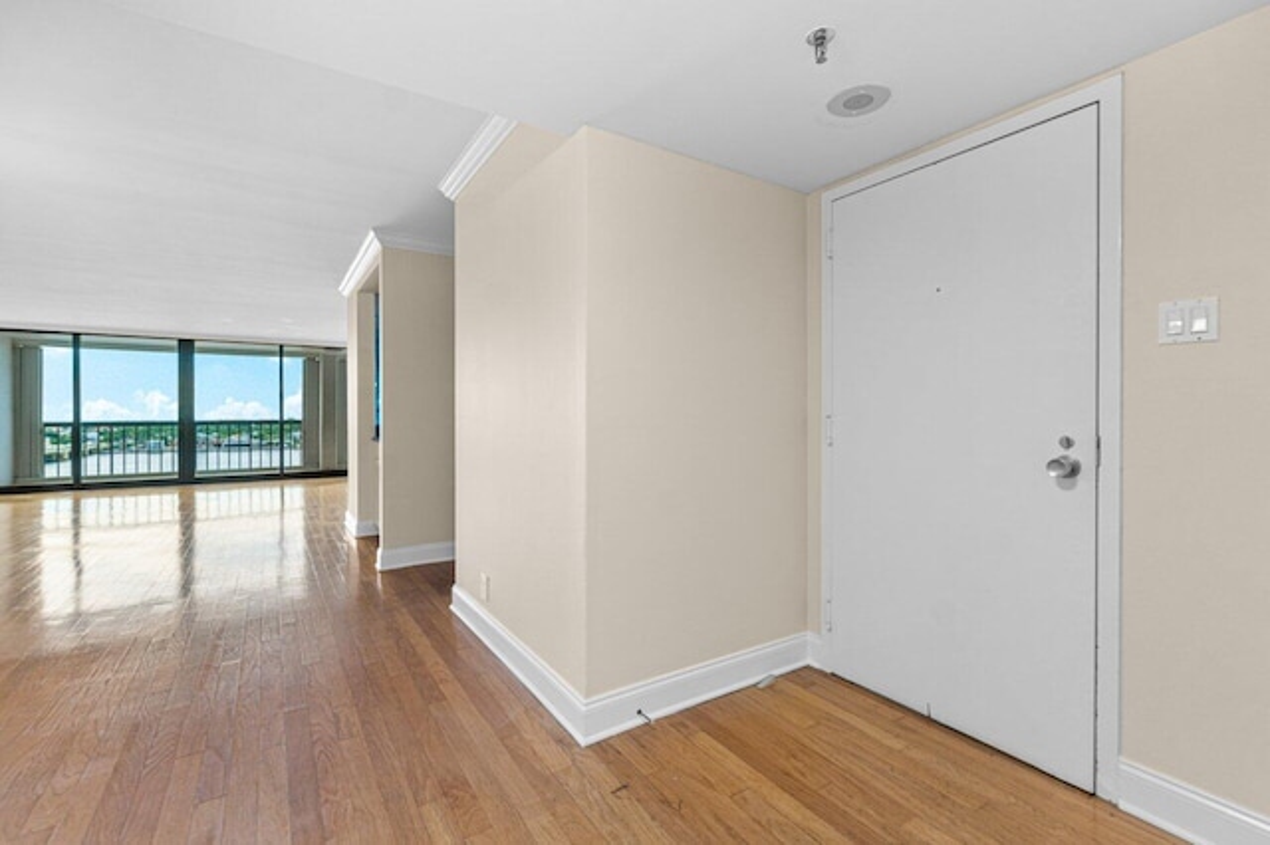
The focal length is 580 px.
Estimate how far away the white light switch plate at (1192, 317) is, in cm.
162.4
